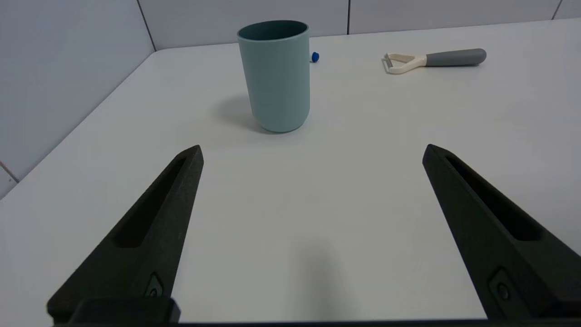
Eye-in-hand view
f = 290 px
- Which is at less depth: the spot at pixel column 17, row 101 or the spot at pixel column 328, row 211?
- The spot at pixel column 328, row 211.
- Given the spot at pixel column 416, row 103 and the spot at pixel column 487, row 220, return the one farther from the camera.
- The spot at pixel column 416, row 103.
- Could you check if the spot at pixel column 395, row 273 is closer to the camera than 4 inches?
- No.
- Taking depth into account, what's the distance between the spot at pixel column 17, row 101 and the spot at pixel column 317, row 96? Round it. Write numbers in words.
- Thirteen inches.
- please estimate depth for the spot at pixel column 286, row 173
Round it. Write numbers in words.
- Eleven inches.
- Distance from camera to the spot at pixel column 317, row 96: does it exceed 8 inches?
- Yes.
